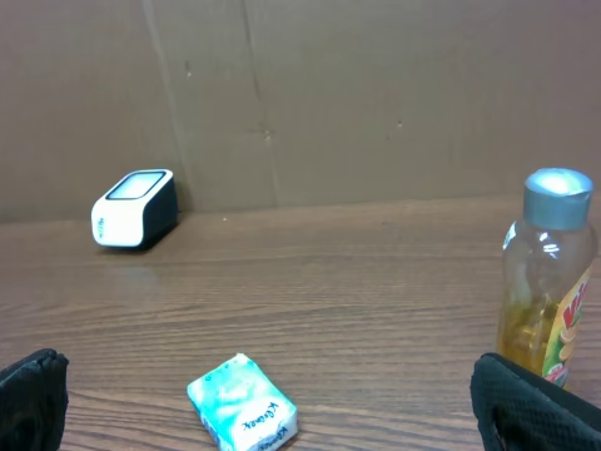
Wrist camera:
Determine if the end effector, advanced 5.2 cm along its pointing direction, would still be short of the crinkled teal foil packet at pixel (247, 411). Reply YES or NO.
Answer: YES.
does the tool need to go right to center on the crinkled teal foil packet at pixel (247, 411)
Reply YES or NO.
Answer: NO.
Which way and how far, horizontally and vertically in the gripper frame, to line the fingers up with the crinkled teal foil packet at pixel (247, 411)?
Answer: 2.2 cm to the left, 15.8 cm down.
